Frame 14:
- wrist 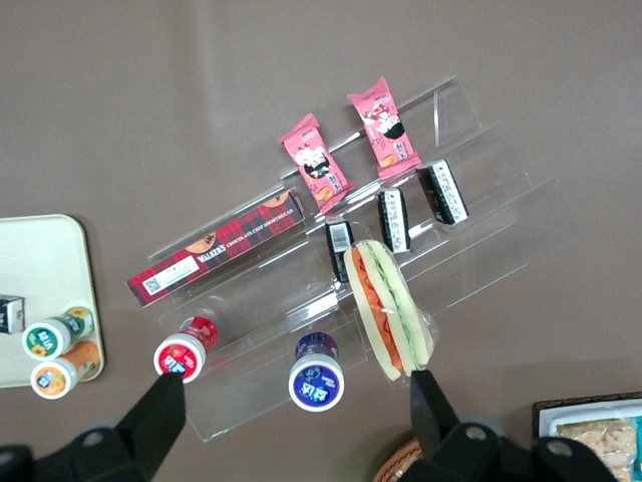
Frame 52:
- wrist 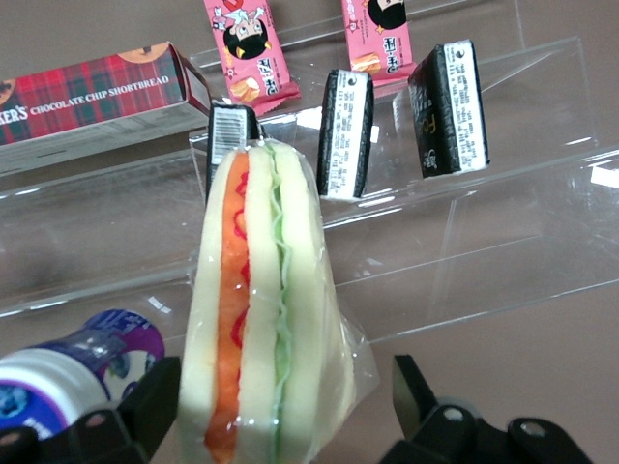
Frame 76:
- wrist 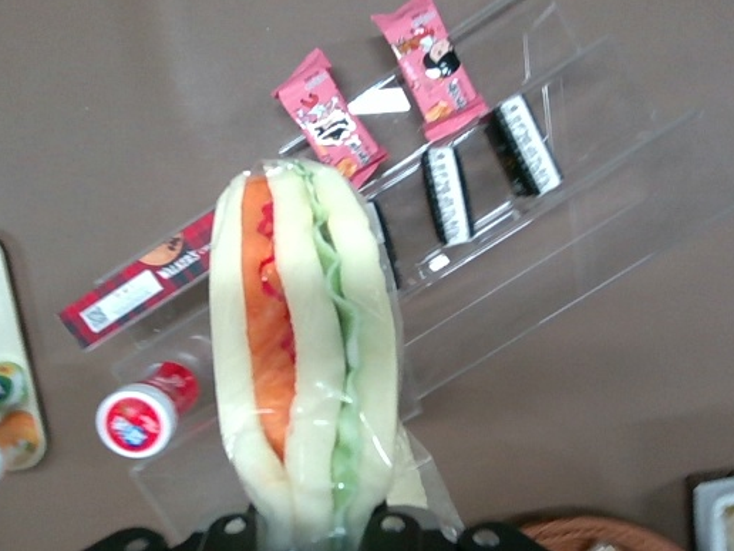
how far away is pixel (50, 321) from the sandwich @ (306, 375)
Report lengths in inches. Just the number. 21.8
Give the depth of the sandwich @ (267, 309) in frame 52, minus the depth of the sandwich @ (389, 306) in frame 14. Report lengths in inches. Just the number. -9.6
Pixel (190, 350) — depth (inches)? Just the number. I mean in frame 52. 5.4
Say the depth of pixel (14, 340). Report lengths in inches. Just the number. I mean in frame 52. 14.2
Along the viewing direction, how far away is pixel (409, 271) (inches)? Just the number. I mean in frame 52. 14.3
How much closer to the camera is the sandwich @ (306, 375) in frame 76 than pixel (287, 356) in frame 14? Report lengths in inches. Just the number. 18.7
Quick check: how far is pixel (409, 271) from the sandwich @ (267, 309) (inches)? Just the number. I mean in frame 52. 9.9
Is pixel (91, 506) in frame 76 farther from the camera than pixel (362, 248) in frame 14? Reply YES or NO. YES
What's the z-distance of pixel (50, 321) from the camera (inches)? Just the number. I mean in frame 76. 22.8
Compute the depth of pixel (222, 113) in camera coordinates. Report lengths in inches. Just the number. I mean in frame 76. 21.6
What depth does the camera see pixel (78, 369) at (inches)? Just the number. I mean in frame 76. 23.0
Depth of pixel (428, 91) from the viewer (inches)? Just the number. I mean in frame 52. 8.9
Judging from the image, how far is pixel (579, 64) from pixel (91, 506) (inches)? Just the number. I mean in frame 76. 27.5
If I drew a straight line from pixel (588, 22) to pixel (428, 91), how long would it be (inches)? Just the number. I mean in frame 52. 9.9
